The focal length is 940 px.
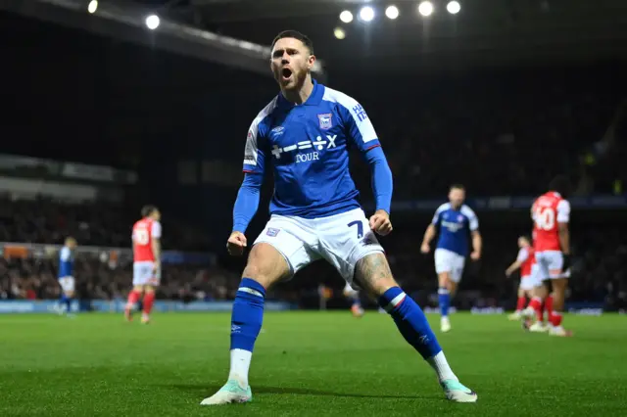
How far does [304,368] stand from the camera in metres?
8.71

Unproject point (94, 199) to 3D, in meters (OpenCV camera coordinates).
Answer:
(-10.03, -0.43, 43.16)

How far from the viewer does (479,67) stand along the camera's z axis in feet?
125

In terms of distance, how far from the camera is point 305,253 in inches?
244

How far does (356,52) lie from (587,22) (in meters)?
8.72

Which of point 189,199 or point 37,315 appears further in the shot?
point 189,199

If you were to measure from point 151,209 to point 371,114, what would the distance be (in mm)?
22477

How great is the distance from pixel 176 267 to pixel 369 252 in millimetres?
33610

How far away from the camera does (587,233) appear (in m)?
37.8

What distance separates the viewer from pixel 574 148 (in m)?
36.6

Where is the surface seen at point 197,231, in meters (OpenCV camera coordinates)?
(-5.25, 1.04, 42.66)

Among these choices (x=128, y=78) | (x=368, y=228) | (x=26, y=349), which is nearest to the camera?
(x=368, y=228)

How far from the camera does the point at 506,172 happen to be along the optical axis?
37.1 metres

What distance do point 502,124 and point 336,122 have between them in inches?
1321

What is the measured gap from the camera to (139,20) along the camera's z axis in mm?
27719

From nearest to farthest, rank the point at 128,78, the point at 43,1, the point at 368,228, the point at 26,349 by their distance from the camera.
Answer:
the point at 368,228 < the point at 26,349 < the point at 43,1 < the point at 128,78

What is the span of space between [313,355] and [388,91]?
3140 cm

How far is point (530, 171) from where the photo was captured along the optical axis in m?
36.5

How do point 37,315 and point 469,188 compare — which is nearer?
point 37,315

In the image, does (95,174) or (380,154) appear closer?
(380,154)

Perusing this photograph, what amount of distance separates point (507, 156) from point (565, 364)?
29.4m

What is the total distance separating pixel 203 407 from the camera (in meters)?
5.52

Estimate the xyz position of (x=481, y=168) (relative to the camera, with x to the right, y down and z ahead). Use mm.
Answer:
(6730, -1589, 37750)
